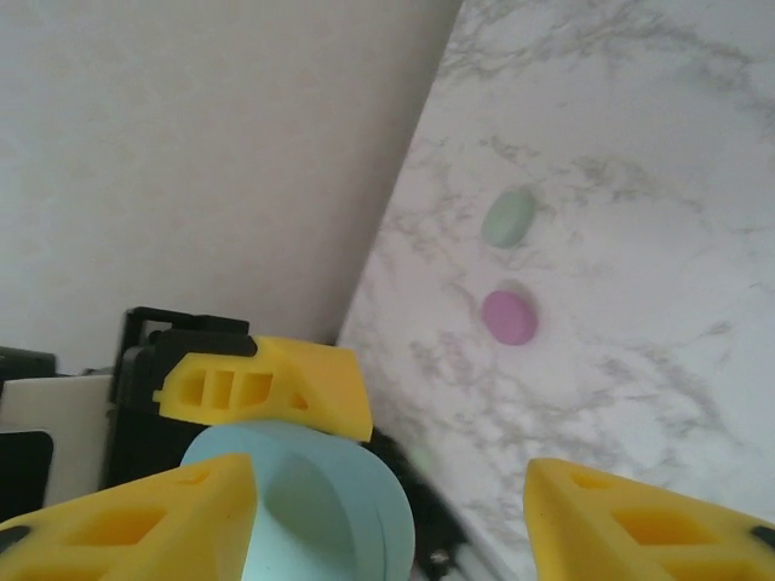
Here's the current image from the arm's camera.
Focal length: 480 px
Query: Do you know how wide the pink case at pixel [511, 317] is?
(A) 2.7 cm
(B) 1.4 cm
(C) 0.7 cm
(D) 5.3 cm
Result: D
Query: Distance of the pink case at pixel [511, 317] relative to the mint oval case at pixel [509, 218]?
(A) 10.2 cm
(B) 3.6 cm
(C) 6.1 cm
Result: A
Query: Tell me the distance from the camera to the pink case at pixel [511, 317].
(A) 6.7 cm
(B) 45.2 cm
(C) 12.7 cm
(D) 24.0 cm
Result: B
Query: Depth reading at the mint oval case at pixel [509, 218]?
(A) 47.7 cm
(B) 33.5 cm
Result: A
